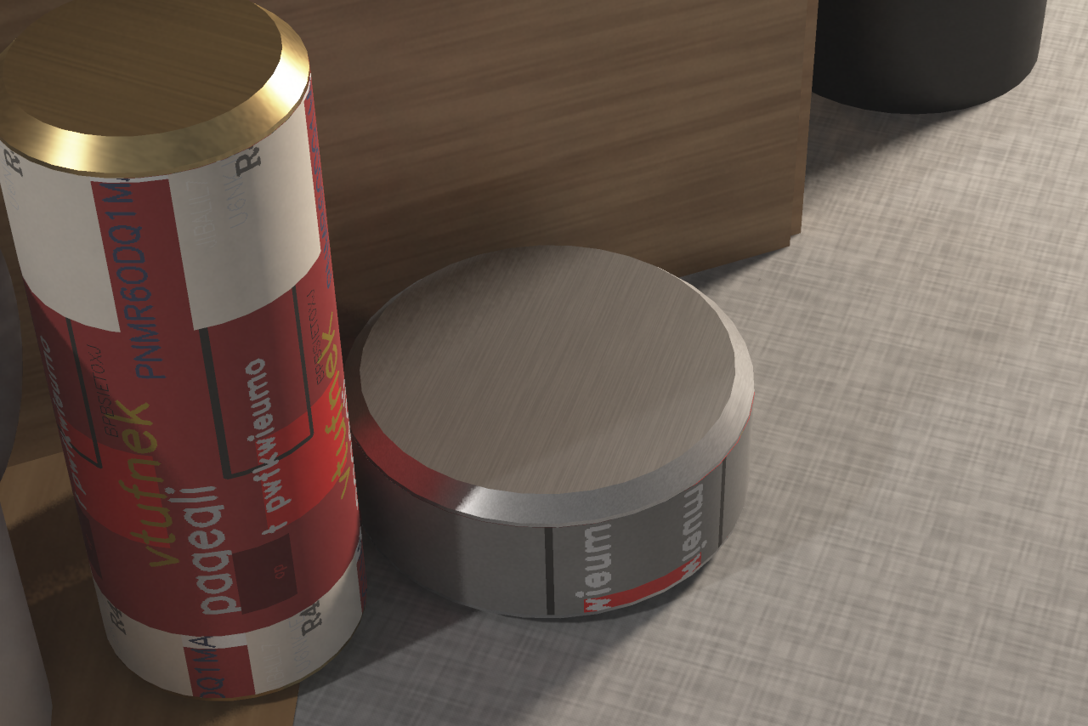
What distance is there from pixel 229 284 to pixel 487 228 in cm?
13.8

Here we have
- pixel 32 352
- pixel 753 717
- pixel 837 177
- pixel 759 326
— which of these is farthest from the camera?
pixel 837 177

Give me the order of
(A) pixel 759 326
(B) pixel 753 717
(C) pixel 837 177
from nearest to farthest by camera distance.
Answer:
(B) pixel 753 717 → (A) pixel 759 326 → (C) pixel 837 177

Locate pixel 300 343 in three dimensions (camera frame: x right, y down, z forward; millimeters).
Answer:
(-42, -3, 366)

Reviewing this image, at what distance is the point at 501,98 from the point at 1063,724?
0.174 m

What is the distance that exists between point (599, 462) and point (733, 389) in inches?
1.35

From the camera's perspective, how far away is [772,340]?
494 millimetres

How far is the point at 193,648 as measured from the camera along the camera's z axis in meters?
0.401

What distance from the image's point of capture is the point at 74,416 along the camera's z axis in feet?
1.217

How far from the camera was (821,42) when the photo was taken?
1.829 feet

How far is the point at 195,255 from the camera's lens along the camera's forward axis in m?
0.340

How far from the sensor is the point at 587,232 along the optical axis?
491mm

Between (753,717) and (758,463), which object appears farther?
(758,463)

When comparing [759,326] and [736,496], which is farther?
[759,326]

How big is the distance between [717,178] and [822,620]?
118 millimetres

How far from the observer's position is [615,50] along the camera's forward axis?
1.514ft

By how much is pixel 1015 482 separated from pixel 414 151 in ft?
0.483

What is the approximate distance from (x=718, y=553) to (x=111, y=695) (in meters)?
0.127

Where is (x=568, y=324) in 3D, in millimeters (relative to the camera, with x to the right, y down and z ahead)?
(5, -8, 445)

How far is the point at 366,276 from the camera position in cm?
47.3

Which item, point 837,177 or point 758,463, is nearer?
point 758,463

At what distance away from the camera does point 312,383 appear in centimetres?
37.4

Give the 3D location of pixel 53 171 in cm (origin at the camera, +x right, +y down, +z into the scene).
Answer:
(-7.6, -3.0, 33.0)
